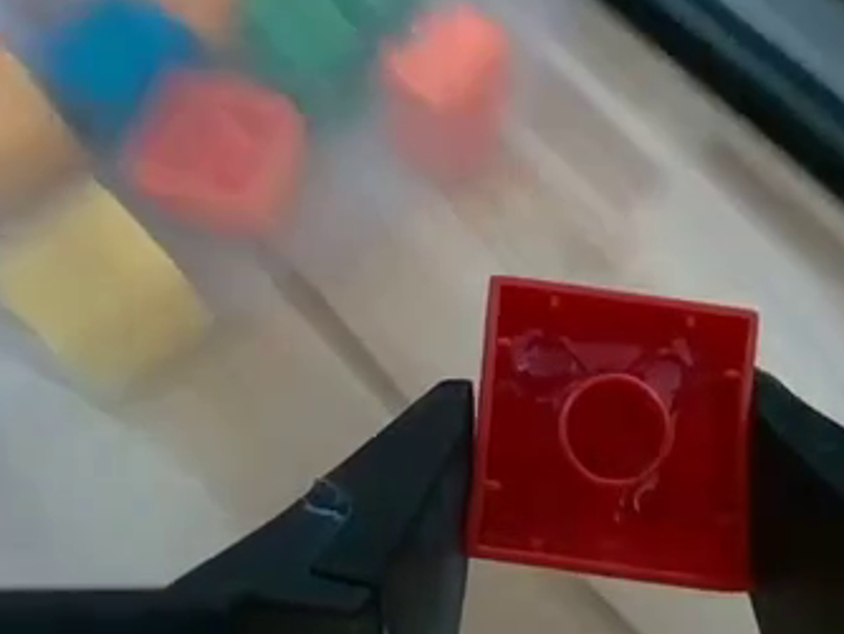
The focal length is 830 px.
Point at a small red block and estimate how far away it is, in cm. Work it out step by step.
Position in the image: (615, 402)
Opposite edges: (605, 575), (633, 296)
Apparent size = sqrt((633 - 605)^2 + (575 - 296)^2) = 280 px
Real size: about 3.3 cm
Distance = focal length * real size / apparent size = 830 * 3.3 / 280 = 9.8 cm
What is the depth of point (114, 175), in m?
0.214
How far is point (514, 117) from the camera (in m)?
0.252
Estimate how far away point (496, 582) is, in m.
0.193
